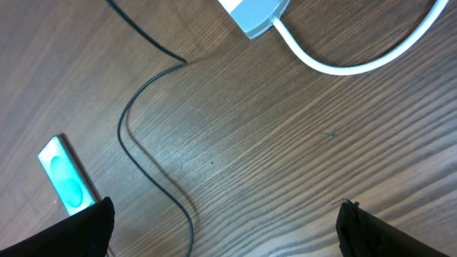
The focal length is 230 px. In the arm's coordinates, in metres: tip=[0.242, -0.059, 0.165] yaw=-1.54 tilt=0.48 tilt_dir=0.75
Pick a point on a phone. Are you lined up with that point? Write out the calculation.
Phone: pixel (56, 159)
Spot straight below the gripper: (277, 148)
Offset right in the picture ~ -0.362 m
Offset up in the picture ~ -0.041 m
Picture right, in the arm's axes = (cos(yaw), sin(yaw)) = (cos(-1.54), sin(-1.54)) = (0.031, -1.000)
Picture up, in the arm's axes = (-sin(yaw), cos(yaw)) = (1.000, 0.031)
Move = offset right * picture right + offset up * picture up = -0.362 * (0.031, -1.000) + (-0.041) * (1.000, 0.031) = (-0.052, 0.361) m
Goal = tip + move = (0.242, -0.059) + (-0.052, 0.361) = (0.190, 0.302) m
Length of the move = sqrt((-0.052)**2 + 0.361**2) = 0.365 m
Lined up (within 0.02 m)? 0.365 >= 0.02, so no
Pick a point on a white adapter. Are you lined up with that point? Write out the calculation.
White adapter: pixel (254, 13)
Spot straight below the gripper: (277, 148)
Offset right in the picture ~ -0.024 m
Offset up in the picture ~ 0.141 m
Picture right, in the arm's axes = (cos(yaw), sin(yaw)) = (cos(-1.54), sin(-1.54)) = (0.031, -1.000)
Picture up, in the arm's axes = (-sin(yaw), cos(yaw)) = (1.000, 0.031)
Move = offset right * picture right + offset up * picture up = -0.024 * (0.031, -1.000) + 0.141 * (1.000, 0.031) = (0.140, 0.028) m
Goal = tip + move = (0.242, -0.059) + (0.140, 0.028) = (0.382, -0.031) m
Length of the move = sqrt(0.140**2 + 0.028**2) = 0.143 m
Lined up (within 0.02 m)? 0.143 >= 0.02, so no
